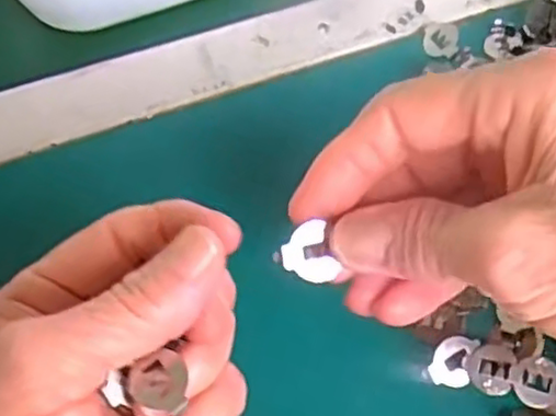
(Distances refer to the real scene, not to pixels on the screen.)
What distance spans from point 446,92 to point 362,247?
49 millimetres

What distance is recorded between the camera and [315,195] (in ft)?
0.721

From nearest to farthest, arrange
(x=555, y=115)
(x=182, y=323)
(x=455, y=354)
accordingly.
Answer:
(x=555, y=115) → (x=182, y=323) → (x=455, y=354)

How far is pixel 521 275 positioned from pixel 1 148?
0.250 m

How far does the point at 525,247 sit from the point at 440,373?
101mm

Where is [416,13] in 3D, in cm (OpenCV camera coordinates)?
(6.6, -9.3, 36.2)

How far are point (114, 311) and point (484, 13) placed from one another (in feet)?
0.797

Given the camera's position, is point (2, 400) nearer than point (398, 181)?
Yes

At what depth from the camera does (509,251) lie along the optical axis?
175mm

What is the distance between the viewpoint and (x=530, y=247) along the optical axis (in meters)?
0.173

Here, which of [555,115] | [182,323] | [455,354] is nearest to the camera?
[555,115]

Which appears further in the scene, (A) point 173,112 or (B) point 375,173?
(A) point 173,112

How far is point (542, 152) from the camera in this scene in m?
0.182

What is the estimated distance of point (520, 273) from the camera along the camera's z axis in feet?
0.573

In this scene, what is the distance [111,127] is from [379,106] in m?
0.171

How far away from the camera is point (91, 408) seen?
19.9 cm

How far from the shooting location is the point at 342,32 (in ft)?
1.188

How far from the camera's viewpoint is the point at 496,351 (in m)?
0.264

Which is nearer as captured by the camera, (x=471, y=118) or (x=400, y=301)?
(x=471, y=118)

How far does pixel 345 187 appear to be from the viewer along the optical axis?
8.59 inches

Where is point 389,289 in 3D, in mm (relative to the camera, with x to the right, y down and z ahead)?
(33, 24, 224)

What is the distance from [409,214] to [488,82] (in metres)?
0.041

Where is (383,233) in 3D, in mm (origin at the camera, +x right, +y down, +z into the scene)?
(30, 7, 213)
